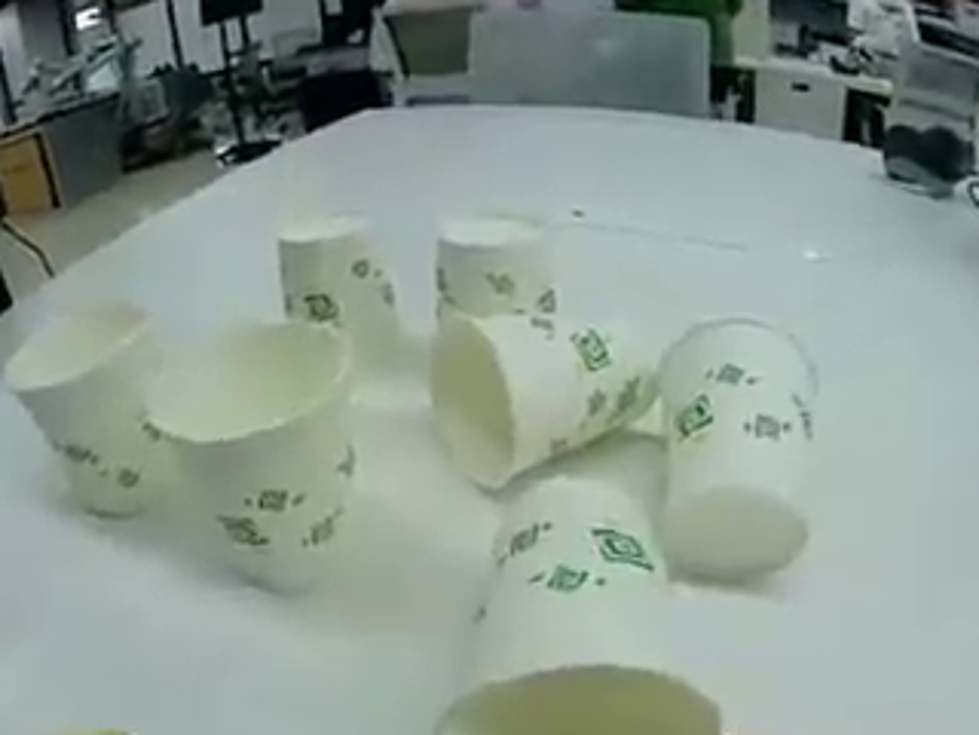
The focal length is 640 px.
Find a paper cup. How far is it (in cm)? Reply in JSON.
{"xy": [230, 448], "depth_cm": 19.1}
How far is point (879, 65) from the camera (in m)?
2.458
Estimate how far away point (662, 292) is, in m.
0.412
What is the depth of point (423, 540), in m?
0.261
